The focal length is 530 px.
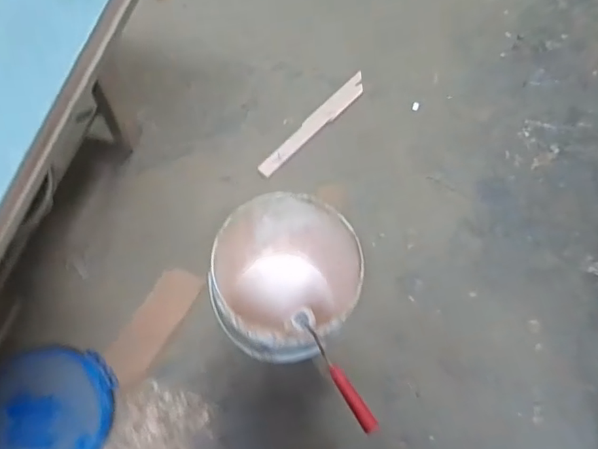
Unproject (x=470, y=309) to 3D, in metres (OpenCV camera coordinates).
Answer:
(0.457, 0.225, 1.421)

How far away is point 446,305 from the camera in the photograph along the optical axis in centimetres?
144.2

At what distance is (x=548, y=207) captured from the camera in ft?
4.937

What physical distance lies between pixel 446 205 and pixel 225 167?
65.0cm

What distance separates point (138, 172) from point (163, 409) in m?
0.659

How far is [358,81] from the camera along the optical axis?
1.653 meters

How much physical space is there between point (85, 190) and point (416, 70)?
105.9 centimetres

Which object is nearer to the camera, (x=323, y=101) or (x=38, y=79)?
(x=38, y=79)

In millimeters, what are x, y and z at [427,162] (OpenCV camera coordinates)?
(386, -187, 1609)

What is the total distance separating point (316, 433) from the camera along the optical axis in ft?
4.104

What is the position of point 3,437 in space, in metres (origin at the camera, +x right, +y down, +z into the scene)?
(-0.639, 0.460, 1.152)

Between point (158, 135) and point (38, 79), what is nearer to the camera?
point (38, 79)

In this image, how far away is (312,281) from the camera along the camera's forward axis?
1365 mm

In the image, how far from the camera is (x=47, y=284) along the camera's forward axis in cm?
136.2

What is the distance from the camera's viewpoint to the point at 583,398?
132.3 centimetres

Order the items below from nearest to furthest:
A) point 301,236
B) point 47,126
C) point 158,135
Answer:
point 47,126 < point 301,236 < point 158,135

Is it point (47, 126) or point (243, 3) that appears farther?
point (243, 3)

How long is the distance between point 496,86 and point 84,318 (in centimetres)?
137.3

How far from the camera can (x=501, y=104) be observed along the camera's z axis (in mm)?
1640

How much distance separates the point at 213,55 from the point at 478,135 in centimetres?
87.1

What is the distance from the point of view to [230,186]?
1507 millimetres

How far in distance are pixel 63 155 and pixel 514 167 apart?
125.2cm

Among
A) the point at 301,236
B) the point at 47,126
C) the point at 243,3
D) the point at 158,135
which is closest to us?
the point at 47,126
